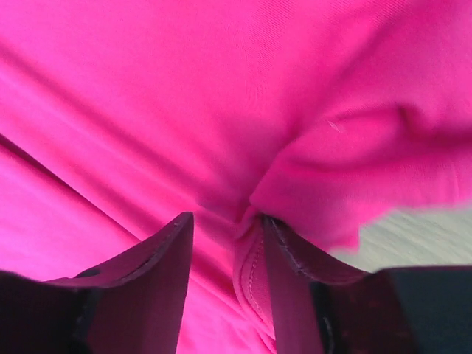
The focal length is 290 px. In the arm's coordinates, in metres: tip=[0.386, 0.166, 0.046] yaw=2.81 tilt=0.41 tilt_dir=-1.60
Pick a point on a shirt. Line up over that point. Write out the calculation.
Shirt: pixel (185, 88)
Where the gripper would land: (230, 206)
Error right in the picture ≈ -0.018 m
Error up in the picture ≈ 0.061 m
Picture right, in the arm's axes = (cos(yaw), sin(yaw)) = (cos(2.81), sin(2.81)) = (-0.946, 0.326)
Picture up, in the arm's axes = (-sin(yaw), cos(yaw)) = (-0.326, -0.946)
Move = error right · picture right + error up · picture up = -0.018 · (-0.946, 0.326) + 0.061 · (-0.326, -0.946) = (-0.003, -0.064) m
Target = tip + move = (0.386, 0.166) + (-0.003, -0.064) = (0.383, 0.102) m
Length of the move = √((-0.003)² + (-0.064)²) = 0.064 m
Lined up to begin with (within 0.02 m)? 0.064 ≥ 0.02, so no
